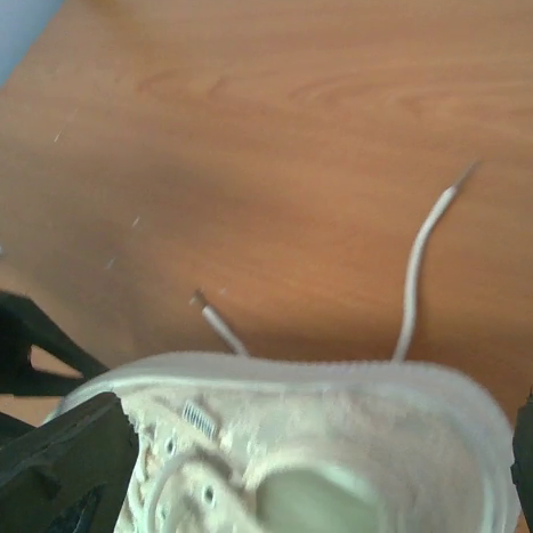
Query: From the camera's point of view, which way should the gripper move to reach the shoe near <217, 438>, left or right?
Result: left
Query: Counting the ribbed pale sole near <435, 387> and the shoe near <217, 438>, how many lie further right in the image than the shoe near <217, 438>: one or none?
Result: one
